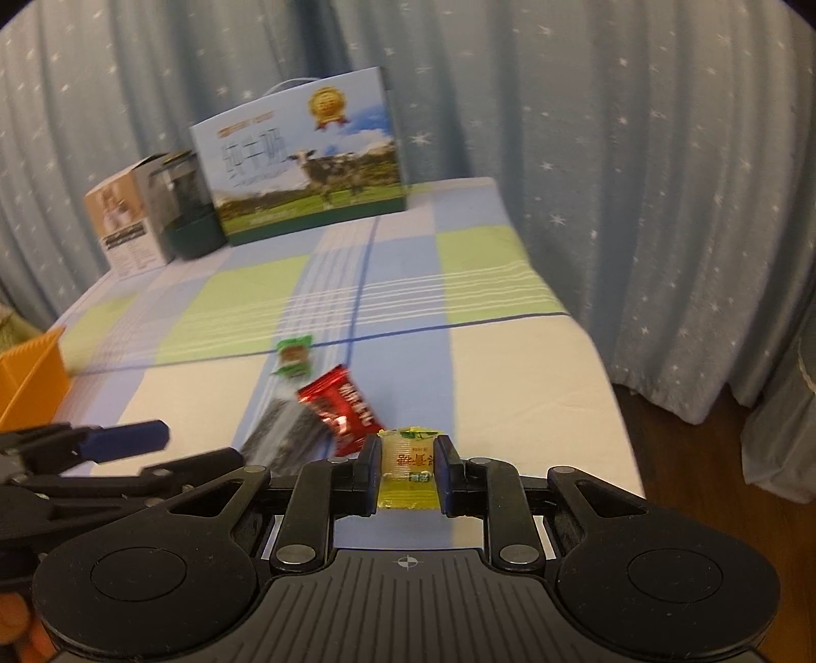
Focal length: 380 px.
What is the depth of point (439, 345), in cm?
26.8
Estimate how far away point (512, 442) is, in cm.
19.9
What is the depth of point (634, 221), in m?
0.71
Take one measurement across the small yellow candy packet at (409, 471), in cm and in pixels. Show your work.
Actual span ≈ 3.1 cm
Edges: (408, 510), (411, 427)
Span in the image = √((411 − 408)² + (510 − 427)²) = 83 px
